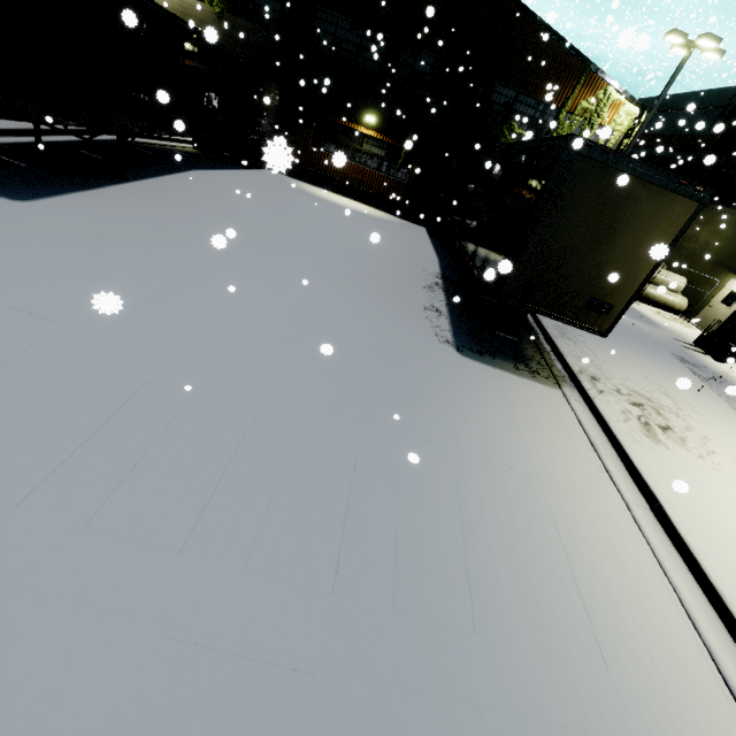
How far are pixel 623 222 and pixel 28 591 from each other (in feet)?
29.4

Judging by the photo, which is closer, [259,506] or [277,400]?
[259,506]

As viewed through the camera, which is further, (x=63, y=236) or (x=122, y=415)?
(x=63, y=236)

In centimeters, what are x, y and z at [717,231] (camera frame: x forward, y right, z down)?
(1953, 1852, -723)

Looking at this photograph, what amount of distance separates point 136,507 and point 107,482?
0.41 m

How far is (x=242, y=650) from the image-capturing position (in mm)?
2816

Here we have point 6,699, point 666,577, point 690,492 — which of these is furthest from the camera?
point 690,492

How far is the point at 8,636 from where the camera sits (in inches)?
98.2

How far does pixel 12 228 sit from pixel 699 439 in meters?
13.9

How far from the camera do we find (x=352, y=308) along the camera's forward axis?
8.16m

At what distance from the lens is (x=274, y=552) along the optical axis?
348cm

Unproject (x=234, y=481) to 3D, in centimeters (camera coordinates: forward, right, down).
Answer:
(394, -143, 121)

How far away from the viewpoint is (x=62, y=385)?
4.20 meters

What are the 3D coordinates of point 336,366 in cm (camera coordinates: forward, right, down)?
(621, -53, -3)

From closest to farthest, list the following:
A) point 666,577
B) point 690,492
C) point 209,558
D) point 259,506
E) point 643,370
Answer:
point 209,558
point 259,506
point 666,577
point 690,492
point 643,370

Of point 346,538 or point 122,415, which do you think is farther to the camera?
point 122,415

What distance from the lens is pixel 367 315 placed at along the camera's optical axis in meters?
8.13

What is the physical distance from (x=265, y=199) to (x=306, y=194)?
14.7ft

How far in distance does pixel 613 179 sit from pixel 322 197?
14.3 m

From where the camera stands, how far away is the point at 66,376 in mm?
4316

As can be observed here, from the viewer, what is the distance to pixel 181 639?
2.76 metres

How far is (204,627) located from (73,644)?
0.84 meters

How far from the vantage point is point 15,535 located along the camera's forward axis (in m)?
2.95
